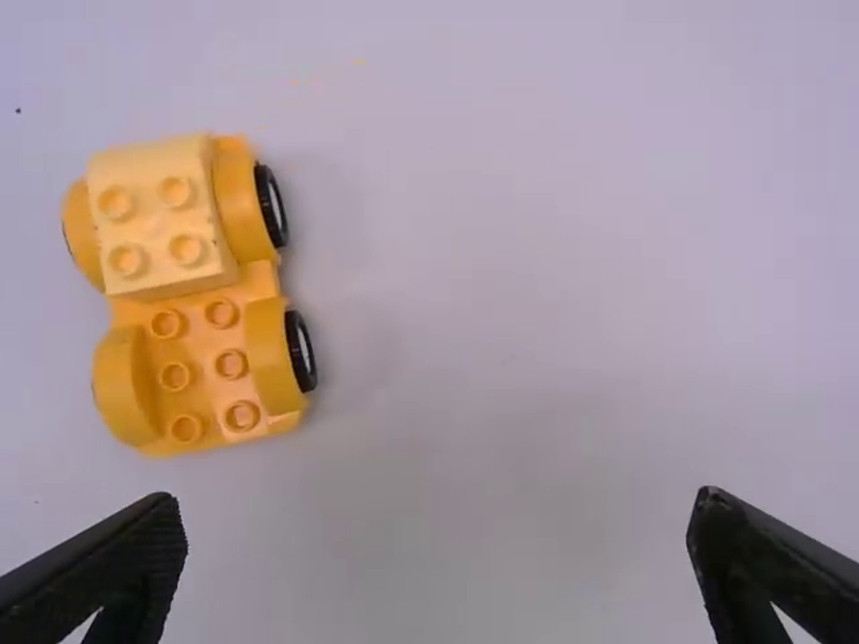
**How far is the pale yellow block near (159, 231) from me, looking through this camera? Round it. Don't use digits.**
six inches

